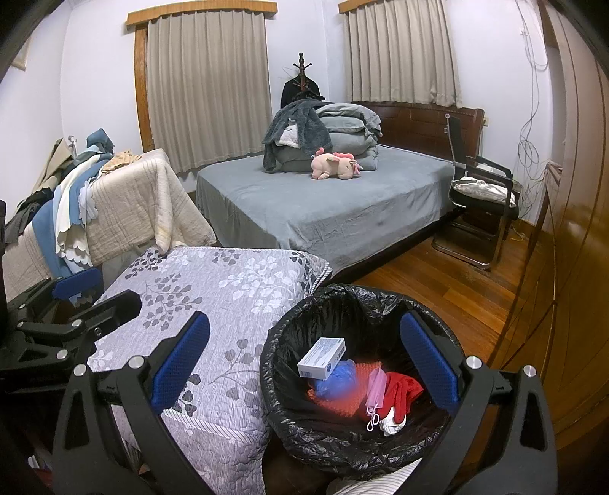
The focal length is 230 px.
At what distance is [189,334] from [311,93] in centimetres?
314.1

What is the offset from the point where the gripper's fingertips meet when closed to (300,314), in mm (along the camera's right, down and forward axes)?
(-9, 79, 277)

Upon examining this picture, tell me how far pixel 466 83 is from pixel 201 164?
2.964m

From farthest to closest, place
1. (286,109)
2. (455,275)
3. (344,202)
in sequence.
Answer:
(286,109)
(455,275)
(344,202)

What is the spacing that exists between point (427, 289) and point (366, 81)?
2514 mm

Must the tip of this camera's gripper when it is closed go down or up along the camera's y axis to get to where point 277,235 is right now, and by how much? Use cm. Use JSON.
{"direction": "up", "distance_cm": 8.8}

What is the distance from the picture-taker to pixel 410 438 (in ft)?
0.845

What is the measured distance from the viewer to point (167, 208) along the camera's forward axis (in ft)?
2.116

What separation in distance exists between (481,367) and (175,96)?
285.1cm

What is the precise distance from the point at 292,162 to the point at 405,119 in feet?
4.991

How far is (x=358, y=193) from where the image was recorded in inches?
43.27

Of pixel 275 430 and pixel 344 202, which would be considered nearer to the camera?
pixel 275 430

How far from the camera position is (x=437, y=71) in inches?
59.02

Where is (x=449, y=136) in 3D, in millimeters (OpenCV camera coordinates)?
(852, -669, 1074)

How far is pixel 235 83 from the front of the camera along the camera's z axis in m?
2.129

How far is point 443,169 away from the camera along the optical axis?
154.5cm

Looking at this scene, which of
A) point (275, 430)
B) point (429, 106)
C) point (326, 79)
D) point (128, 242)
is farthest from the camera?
point (326, 79)

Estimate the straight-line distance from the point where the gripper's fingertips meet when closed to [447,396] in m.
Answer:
0.087

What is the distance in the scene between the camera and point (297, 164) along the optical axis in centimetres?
157.3

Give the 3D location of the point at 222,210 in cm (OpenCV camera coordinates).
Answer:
(-55.7, -26.3, 147.8)

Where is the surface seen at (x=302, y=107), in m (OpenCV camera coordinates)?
(-0.025, -0.999, 1.426)

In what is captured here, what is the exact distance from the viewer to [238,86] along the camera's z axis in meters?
2.166

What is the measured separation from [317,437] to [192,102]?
9.326 feet

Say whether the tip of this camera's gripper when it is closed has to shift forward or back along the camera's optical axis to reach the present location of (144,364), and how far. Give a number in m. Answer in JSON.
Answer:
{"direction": "back", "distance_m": 0.062}

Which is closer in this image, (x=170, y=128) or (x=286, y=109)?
(x=286, y=109)

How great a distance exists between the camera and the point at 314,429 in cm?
23.1

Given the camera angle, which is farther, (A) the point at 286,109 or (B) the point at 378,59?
(B) the point at 378,59
